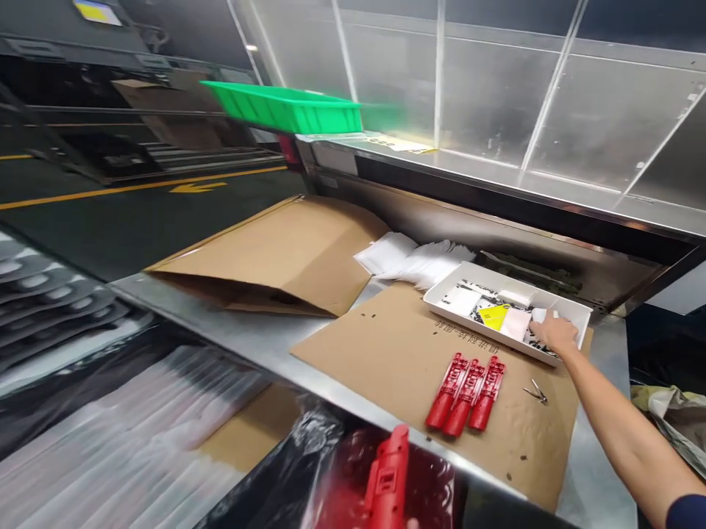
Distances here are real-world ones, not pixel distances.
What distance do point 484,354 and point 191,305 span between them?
0.666m

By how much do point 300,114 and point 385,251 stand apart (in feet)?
1.433

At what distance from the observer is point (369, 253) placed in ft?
2.576

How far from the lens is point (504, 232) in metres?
0.589

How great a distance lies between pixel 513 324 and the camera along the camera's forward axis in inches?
18.51

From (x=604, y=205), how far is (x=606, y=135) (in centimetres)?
16.0

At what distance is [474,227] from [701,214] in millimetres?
517

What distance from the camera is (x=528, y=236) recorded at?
1.788 feet

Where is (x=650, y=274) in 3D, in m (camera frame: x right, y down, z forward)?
(0.676, 0.036, 0.339)

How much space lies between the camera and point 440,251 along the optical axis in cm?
72.0

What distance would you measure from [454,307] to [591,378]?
1.193ft

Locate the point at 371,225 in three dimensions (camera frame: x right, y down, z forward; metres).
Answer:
(0.051, -0.167, 0.842)

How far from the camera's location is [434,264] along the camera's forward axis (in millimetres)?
662

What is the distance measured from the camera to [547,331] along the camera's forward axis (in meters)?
0.367

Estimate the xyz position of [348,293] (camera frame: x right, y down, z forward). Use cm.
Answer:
(-0.9, 9.6, 68.6)

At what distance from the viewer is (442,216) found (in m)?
0.712

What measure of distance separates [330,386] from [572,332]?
48.0 centimetres

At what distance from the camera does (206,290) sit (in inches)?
30.81
